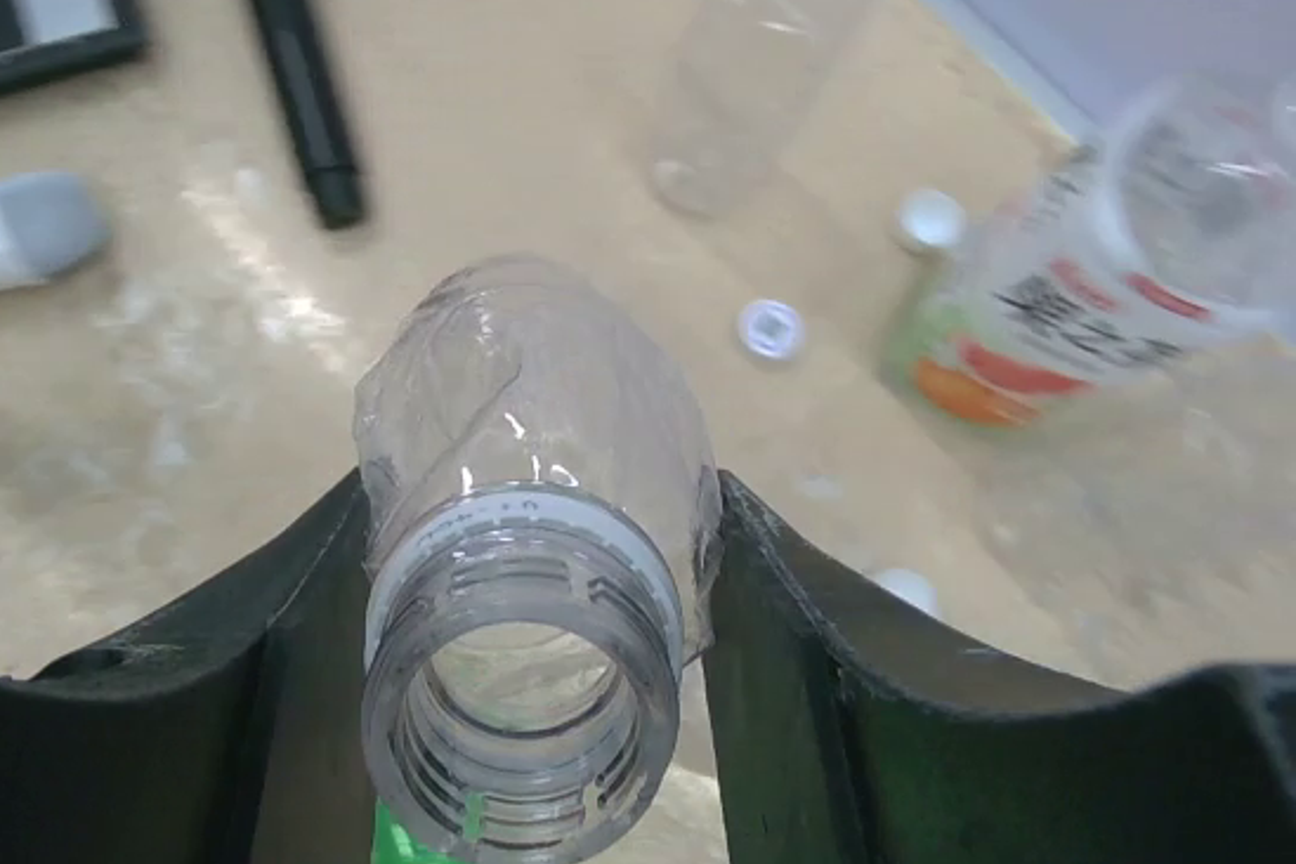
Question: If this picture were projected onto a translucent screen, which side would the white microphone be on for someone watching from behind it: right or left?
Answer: right

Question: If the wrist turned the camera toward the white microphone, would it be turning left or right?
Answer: left

